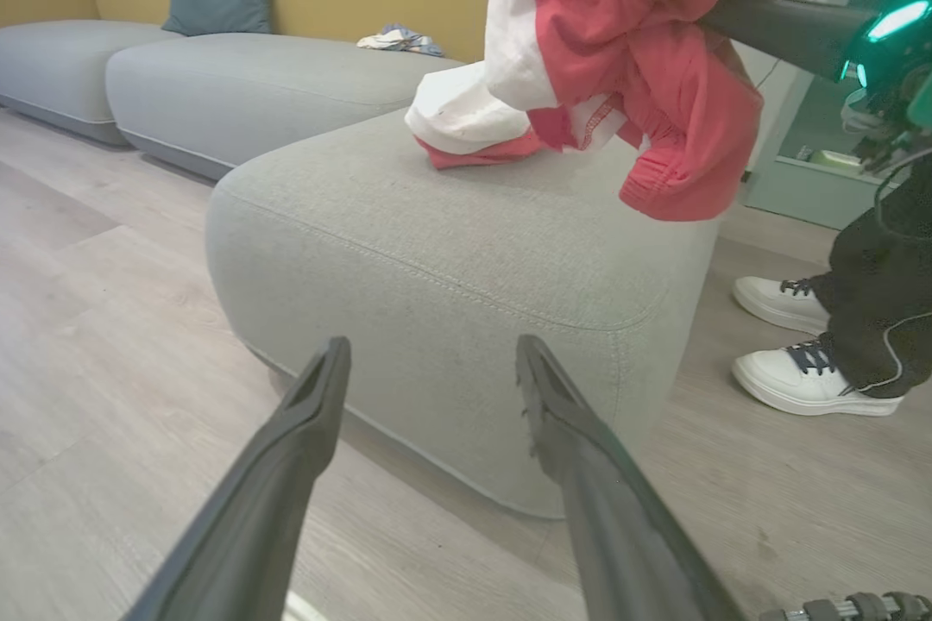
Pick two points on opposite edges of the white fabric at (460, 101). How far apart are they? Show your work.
True size ≈ 8.2 cm
Opposite edges: (449, 69), (477, 151)
Apparent size = √((477 − 449)² + (151 − 69)²) = 87 px
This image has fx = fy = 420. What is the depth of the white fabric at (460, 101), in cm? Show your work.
Depth = focal length × true size ÷ apparent size = 420 × 8.2 ÷ 87 = 39.6 cm
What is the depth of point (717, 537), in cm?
51.9
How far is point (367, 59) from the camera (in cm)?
110.3
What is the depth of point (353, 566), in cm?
48.3
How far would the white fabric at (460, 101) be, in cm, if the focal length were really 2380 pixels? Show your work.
Depth = focal length × true size ÷ apparent size = 2380 × 8.2 ÷ 87 = 224.3 cm
